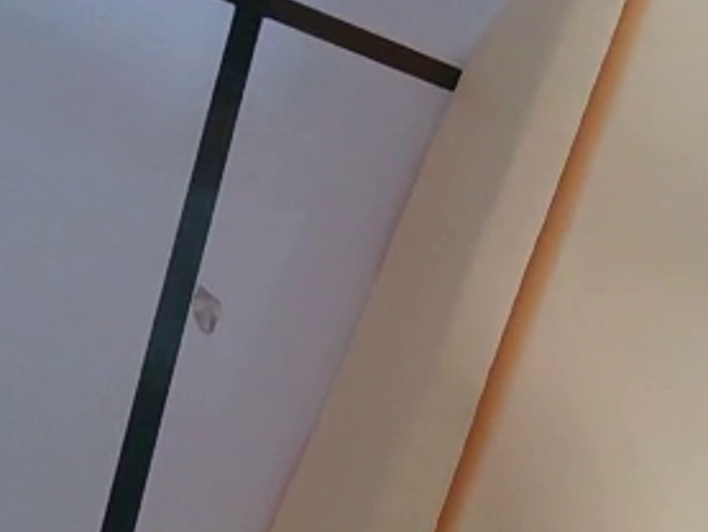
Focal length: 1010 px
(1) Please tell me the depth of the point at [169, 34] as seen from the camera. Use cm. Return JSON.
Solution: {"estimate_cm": 13.8}
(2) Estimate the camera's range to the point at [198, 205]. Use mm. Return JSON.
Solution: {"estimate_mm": 134}
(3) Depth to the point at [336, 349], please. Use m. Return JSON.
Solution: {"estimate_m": 0.136}
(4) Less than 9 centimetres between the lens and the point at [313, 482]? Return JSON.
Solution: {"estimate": false}
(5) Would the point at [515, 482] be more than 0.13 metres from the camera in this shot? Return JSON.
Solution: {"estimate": false}
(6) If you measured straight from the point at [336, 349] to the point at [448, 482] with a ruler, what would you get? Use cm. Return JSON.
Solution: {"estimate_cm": 4.7}
